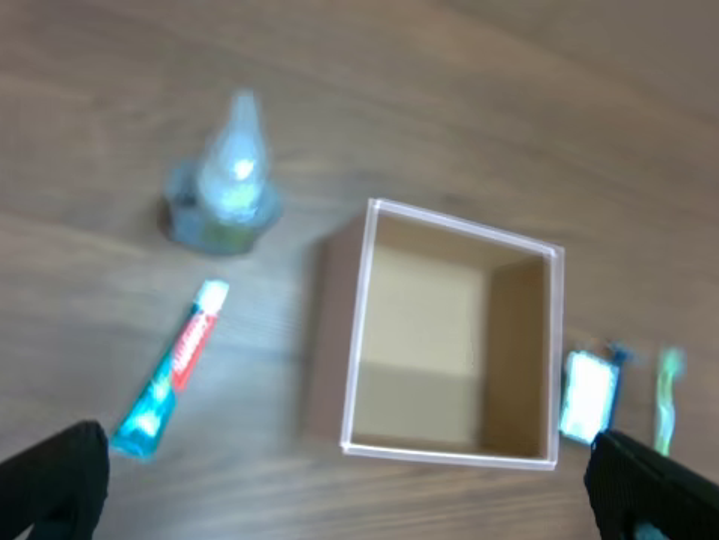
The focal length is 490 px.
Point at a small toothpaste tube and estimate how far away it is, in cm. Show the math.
Pixel: (136, 436)
Endpoints: (127, 454), (227, 285)
Apparent size = √((227 − 127)² + (454 − 285)²) = 196 px
True size ≈ 15.3 cm
Distance = focal length × true size / apparent size = 490 × 15.3 / 196 = 38.2 cm
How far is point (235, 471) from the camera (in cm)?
40.3
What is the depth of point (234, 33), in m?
0.473
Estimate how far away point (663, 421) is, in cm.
59.1
